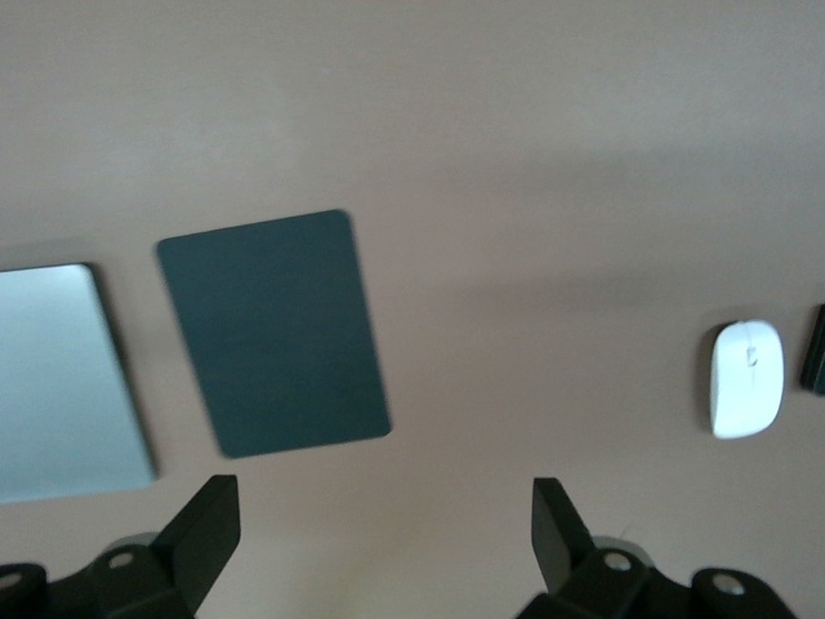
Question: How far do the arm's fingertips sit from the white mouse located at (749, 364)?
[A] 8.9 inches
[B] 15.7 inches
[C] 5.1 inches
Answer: B

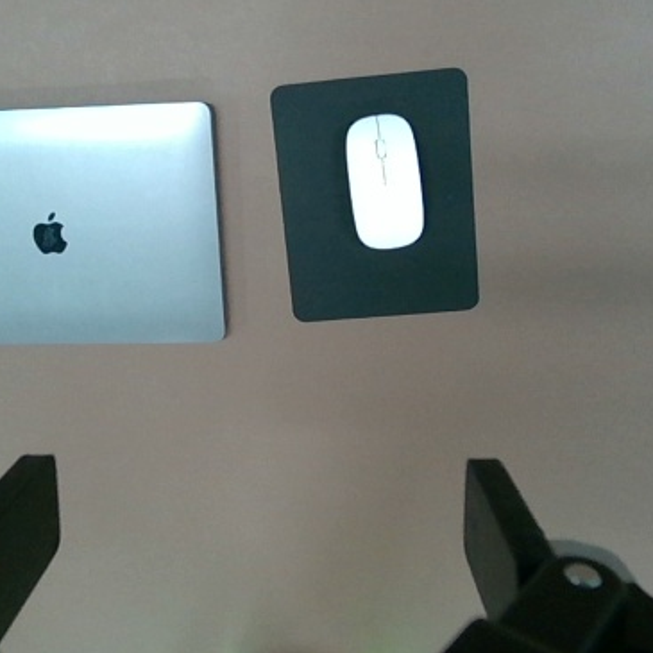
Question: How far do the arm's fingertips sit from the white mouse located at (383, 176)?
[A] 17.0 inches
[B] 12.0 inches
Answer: A

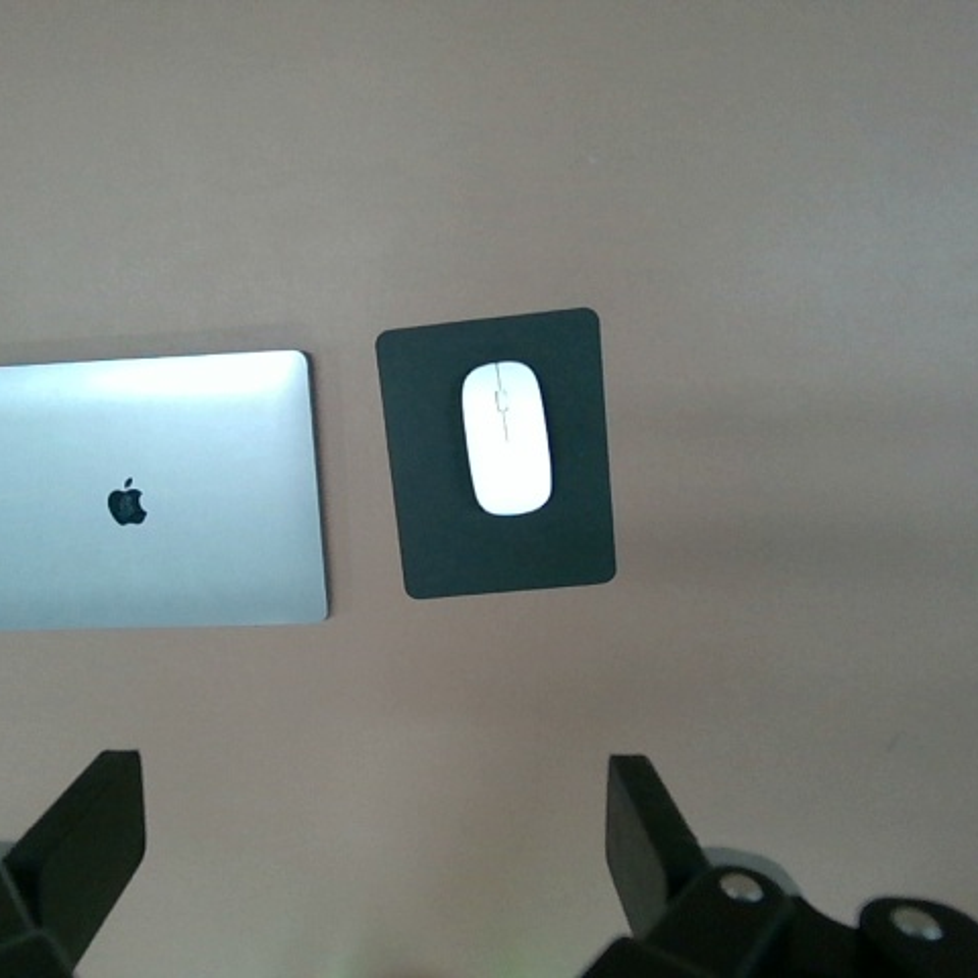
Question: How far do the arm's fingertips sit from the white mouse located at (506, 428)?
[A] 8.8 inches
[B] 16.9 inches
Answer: B

